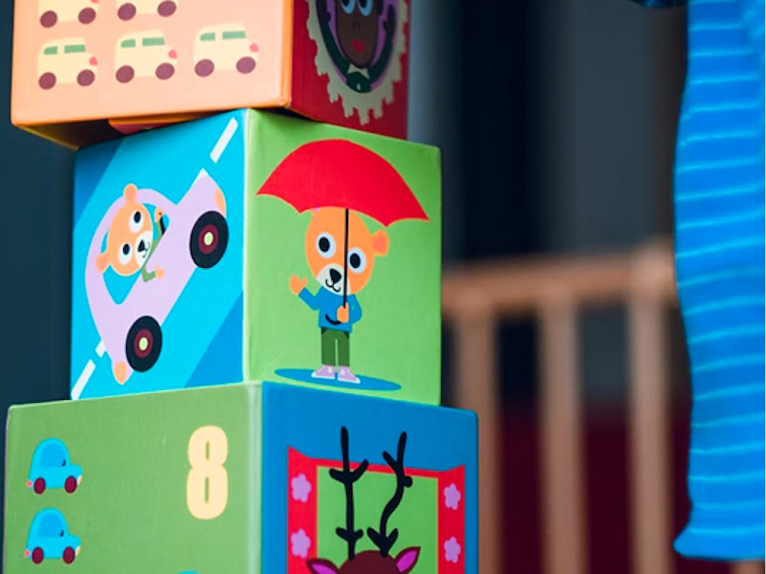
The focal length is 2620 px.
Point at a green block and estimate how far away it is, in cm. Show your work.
Position in the image: (257, 259)
Endpoints: (74, 259), (438, 259)
Size in the image = 438 - 74 = 364 px
Real size ≈ 12.9 cm
Distance = focal length × real size / size in the image = 2620 × 12.9 / 364 = 92.9 cm
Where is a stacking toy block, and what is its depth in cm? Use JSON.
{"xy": [203, 20], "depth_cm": 91.4}
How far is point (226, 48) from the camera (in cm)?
90.9
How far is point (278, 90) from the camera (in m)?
0.900
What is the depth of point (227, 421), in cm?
87.7
